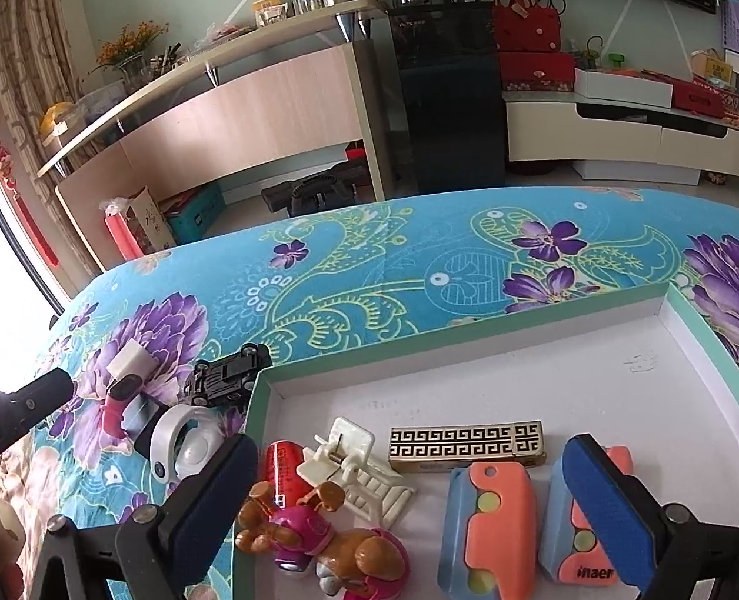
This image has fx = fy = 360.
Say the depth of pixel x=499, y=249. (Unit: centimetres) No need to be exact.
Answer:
The camera is 29 cm from pixel x=499, y=249.
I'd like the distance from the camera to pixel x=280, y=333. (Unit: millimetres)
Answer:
It's 284 mm away.
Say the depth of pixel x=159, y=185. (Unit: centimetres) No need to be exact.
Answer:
It's 148 cm away.
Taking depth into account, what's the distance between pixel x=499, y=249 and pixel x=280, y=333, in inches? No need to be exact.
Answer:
Looks like 8 in.
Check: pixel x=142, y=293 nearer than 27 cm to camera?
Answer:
no
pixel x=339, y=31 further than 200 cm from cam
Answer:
no
